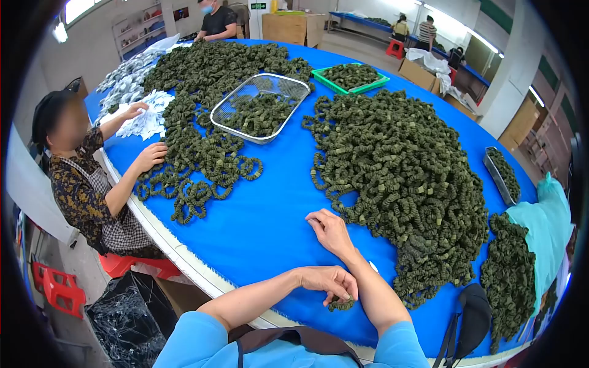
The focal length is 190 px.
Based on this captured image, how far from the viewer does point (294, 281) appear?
13.82 inches

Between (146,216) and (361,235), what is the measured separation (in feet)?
2.097

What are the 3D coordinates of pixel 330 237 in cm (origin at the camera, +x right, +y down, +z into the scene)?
(7.6, 12.7, 40.0)

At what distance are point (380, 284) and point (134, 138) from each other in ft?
3.588

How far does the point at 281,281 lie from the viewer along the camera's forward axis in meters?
0.346

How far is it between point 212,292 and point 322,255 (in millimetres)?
287

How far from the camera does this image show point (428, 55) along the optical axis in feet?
7.391

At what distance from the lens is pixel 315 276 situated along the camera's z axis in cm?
33.9

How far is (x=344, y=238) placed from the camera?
39.6 centimetres

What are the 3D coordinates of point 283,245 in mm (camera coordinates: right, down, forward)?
(-29, 159, 442)

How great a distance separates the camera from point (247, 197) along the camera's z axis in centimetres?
50.1

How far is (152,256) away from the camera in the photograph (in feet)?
2.344

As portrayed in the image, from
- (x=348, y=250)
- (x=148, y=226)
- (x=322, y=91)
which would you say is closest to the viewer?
(x=348, y=250)

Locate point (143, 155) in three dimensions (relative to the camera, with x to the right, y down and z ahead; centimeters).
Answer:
(-52.4, -8.3, 48.8)

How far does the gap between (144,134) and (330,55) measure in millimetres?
1322

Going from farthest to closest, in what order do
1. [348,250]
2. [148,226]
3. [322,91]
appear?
[322,91] → [148,226] → [348,250]

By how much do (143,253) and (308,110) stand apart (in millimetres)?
1020

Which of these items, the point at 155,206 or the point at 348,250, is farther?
the point at 155,206

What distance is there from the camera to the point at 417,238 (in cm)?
38.4

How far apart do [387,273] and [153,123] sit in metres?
1.063

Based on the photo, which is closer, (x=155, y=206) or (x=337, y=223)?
(x=337, y=223)

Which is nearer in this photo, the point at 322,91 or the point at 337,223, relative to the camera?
the point at 337,223

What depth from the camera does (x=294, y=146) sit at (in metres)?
0.616
